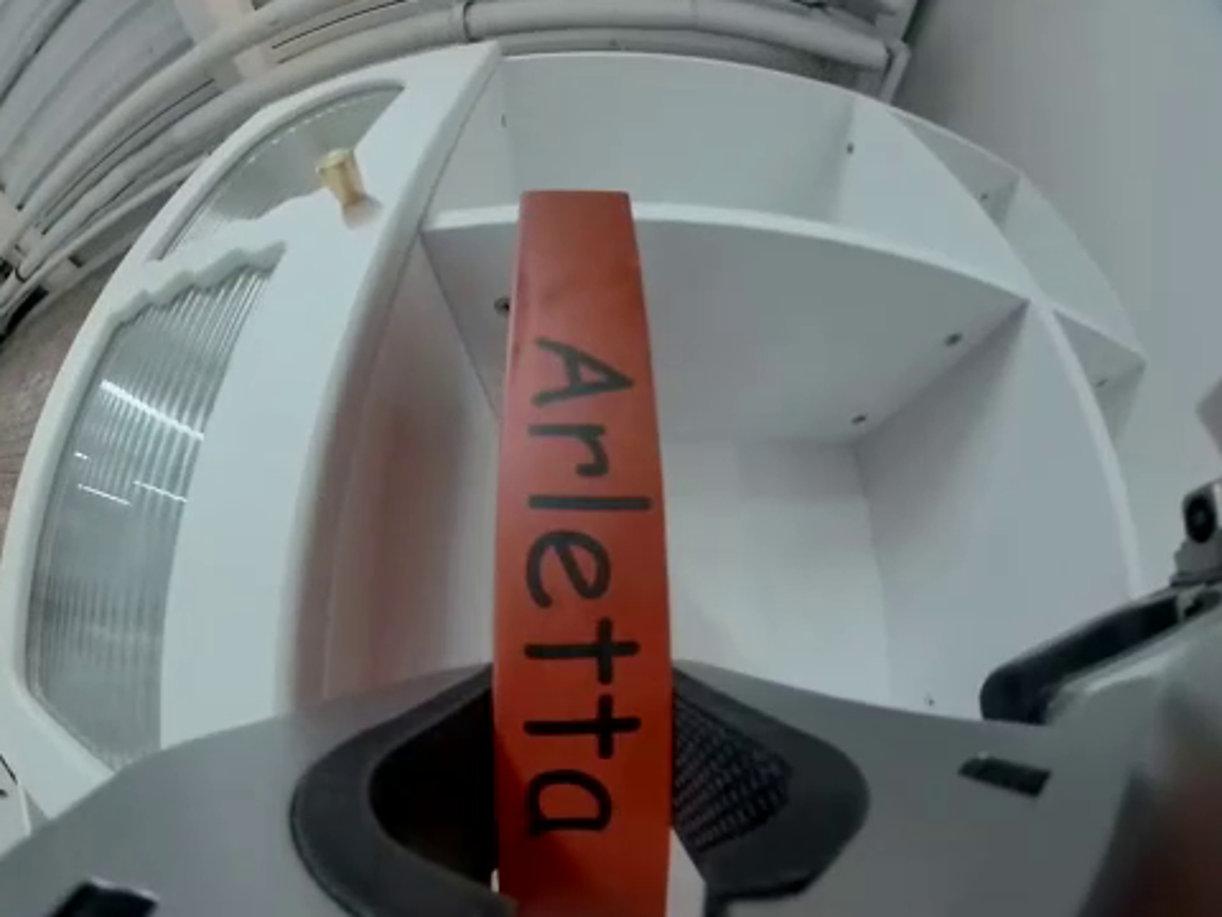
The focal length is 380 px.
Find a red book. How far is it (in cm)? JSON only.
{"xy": [576, 482], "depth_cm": 10.1}
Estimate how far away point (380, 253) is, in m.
0.13
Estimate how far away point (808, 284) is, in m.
0.19
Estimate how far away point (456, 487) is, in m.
0.24
